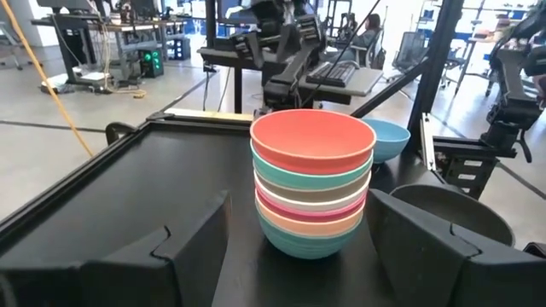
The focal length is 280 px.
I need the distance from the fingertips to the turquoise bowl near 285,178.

approx. 7in

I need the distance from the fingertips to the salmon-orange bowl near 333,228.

approx. 9in

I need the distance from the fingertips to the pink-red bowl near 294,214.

approx. 8in

